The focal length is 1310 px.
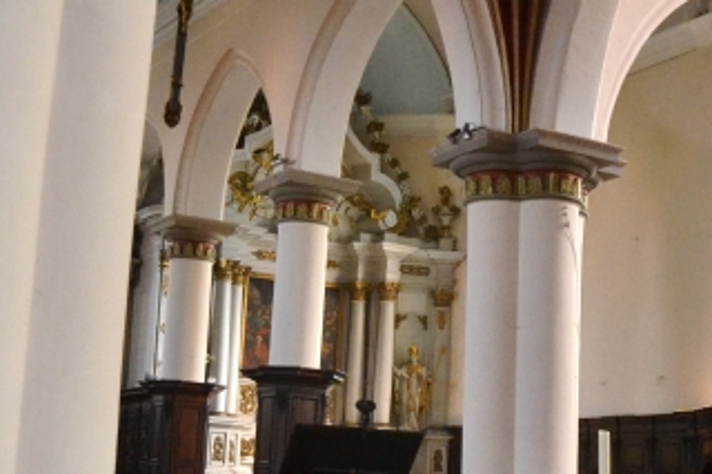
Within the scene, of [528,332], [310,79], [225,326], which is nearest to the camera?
[528,332]

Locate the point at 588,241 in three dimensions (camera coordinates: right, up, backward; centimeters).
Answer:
(335, -6, -1863)

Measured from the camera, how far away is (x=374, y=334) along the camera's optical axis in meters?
20.0

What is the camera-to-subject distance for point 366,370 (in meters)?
19.8

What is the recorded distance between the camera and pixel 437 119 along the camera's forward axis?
20383mm

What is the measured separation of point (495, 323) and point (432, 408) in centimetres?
1015

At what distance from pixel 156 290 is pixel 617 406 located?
6.75 m

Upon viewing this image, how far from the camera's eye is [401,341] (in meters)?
20.5

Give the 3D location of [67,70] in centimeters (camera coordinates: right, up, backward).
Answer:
(-64, 37, -304)

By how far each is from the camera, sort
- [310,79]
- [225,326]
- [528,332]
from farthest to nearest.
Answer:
[225,326] → [310,79] → [528,332]

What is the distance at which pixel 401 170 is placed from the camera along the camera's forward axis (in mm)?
20492

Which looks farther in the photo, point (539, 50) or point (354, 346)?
point (354, 346)

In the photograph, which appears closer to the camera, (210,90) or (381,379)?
(210,90)

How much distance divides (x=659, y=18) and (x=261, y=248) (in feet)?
31.5

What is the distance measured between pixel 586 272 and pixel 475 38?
8.64m

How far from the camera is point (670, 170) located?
1737 centimetres

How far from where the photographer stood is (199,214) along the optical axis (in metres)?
16.0

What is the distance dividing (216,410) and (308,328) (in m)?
5.67

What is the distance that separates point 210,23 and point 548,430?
7.91 metres

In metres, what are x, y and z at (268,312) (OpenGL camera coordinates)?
(-1.35, -1.18, -20.67)

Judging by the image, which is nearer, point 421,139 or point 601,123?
point 601,123

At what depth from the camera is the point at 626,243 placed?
17.9m

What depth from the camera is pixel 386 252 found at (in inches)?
788
